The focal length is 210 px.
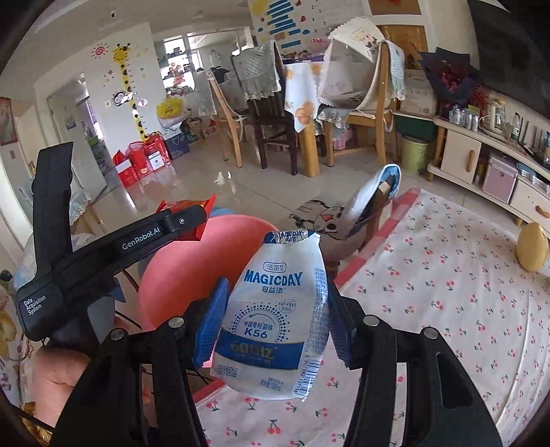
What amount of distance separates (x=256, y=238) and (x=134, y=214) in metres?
1.818

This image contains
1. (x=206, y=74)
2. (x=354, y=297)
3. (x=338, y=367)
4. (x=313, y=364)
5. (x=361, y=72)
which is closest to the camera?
(x=313, y=364)

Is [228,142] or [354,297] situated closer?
[354,297]

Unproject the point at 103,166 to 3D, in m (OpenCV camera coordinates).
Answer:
(-3.180, -1.123, 2.803)

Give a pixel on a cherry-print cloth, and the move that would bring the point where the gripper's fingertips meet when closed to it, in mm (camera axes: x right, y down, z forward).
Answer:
(447, 292), offset (223, 49, 72)

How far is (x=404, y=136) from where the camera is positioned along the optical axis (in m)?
1.205

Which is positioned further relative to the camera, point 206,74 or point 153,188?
point 153,188

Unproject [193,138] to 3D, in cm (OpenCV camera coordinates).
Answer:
(-131.6, -141.2, 295.8)

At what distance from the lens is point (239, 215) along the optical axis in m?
0.322

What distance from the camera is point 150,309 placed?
8.96 inches

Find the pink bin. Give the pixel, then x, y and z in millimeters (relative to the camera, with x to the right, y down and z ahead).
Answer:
(178, 268), at (-159, 67, 315)

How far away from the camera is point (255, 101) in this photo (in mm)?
1295

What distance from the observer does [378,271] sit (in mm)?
256

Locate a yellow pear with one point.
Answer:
[531, 246]

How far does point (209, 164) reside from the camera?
208.7 cm

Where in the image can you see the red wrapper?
[178, 206]

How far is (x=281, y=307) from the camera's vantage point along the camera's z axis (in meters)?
0.095

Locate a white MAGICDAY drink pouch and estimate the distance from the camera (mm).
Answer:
[275,323], 90 mm

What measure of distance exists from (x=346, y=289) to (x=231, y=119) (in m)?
1.653

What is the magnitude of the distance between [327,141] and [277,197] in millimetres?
558

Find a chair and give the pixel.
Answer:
[374, 203]

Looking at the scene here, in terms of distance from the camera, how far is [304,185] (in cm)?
136.1

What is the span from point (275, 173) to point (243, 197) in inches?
13.57
